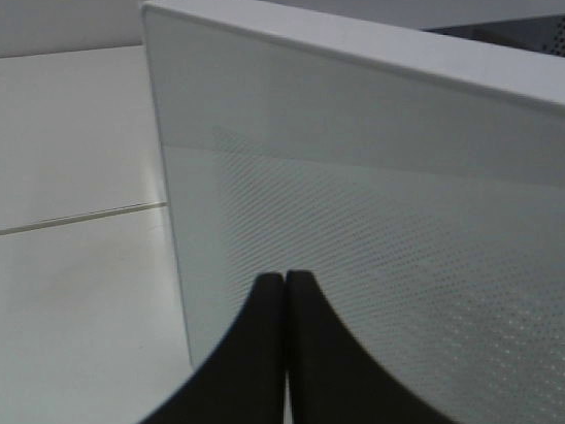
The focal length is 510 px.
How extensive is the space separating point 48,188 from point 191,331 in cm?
36.9

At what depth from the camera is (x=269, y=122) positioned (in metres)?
0.191

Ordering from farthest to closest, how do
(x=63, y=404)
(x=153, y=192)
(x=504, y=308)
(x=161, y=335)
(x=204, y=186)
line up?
(x=153, y=192) > (x=161, y=335) > (x=63, y=404) > (x=204, y=186) > (x=504, y=308)

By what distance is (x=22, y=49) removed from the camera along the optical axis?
0.888m

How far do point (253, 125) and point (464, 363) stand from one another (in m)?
0.115

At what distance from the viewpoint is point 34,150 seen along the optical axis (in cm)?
69.3

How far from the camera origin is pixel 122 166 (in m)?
0.645

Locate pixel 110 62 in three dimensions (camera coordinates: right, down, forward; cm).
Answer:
(-33.4, -29.2, 98.9)

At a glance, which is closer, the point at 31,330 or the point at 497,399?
the point at 497,399

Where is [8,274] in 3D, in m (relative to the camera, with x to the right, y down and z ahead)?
(-0.252, 0.058, 0.477)

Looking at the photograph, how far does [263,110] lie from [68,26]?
2.690ft

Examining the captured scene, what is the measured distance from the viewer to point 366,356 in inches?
3.24

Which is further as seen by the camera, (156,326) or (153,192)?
(153,192)

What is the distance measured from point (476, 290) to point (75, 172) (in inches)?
22.70

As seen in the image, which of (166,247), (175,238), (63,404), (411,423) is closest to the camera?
(411,423)

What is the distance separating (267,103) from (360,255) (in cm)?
6.6

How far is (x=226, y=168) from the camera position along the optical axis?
22.6cm

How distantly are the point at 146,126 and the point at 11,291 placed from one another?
0.352m

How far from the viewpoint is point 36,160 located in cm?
66.6

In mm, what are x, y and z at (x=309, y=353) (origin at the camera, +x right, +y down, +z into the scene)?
(4, 23, 85)

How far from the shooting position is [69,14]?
0.860 metres

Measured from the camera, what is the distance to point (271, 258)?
0.231 m
